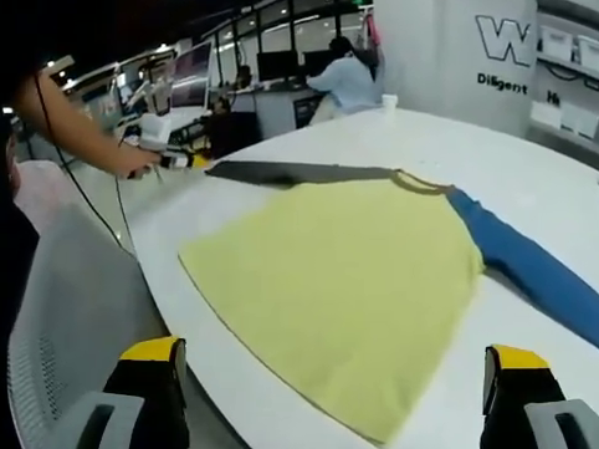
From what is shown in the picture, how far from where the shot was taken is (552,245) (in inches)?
10.78

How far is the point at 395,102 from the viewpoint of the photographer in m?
0.96

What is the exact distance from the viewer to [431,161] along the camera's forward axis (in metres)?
0.56

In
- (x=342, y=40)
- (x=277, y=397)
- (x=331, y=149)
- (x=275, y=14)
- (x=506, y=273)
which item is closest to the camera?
(x=277, y=397)

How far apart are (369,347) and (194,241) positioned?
30.6 cm

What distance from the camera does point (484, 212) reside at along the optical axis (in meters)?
0.36

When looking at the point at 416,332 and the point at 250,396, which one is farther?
the point at 416,332

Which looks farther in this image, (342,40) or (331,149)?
(342,40)

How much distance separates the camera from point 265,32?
4055 millimetres

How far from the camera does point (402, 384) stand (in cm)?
18.5

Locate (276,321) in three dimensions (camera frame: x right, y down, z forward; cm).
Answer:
(-2.6, 10.2, 26.4)

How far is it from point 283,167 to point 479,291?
0.47 metres

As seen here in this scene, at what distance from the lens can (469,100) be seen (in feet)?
6.54

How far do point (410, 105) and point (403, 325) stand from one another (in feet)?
8.69

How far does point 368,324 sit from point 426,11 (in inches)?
107.50

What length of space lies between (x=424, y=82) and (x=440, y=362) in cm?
263.4

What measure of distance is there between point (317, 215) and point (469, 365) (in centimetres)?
30.2

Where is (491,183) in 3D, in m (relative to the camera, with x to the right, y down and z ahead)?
(0.407, -0.090, 0.449)

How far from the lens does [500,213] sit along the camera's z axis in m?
0.36

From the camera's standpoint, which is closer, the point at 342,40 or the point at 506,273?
the point at 506,273

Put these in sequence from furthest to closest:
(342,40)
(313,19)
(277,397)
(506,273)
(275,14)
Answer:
(275,14) → (313,19) → (342,40) → (506,273) → (277,397)

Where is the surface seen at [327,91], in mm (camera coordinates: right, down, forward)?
(228, -1208, 2163)

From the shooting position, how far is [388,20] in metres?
1.95
